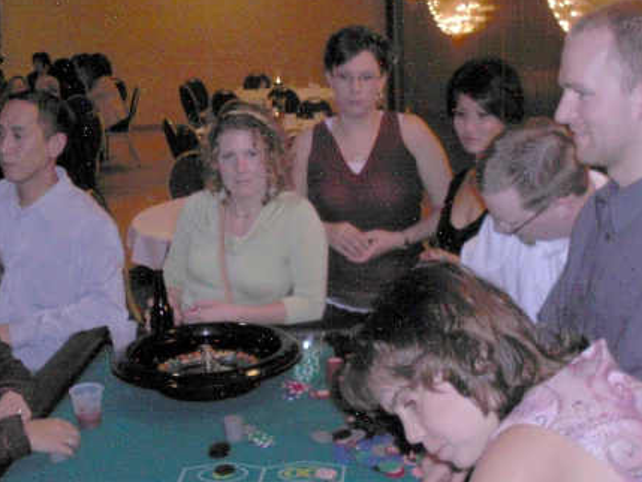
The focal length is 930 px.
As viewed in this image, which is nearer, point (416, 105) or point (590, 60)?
point (590, 60)

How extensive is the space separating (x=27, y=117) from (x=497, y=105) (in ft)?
4.89

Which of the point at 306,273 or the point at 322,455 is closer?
the point at 322,455

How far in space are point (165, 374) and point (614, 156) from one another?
3.43 feet

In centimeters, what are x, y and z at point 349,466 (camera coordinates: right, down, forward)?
(6, 44, 183)

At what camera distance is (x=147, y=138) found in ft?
41.3

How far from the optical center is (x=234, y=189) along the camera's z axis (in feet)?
9.28

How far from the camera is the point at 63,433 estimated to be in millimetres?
1913

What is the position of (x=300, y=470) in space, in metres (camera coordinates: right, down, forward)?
(-0.04, 0.45, 1.81)

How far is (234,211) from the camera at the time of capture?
9.38ft

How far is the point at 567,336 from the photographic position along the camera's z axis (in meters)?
1.36

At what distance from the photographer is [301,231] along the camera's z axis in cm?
281

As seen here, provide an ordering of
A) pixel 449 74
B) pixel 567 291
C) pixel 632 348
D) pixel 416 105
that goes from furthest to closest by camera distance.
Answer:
1. pixel 416 105
2. pixel 449 74
3. pixel 567 291
4. pixel 632 348

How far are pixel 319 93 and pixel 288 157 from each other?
6.15 meters

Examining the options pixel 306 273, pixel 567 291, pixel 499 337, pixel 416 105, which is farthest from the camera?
pixel 416 105

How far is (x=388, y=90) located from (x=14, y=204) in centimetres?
895

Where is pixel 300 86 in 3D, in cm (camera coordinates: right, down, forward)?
(-27, -204, 1215)

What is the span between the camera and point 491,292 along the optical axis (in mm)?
1286

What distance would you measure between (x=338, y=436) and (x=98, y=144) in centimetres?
701

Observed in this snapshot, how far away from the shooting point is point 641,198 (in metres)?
1.68

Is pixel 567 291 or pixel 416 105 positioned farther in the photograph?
pixel 416 105

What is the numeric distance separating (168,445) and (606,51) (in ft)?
3.86

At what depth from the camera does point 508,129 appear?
2116 mm
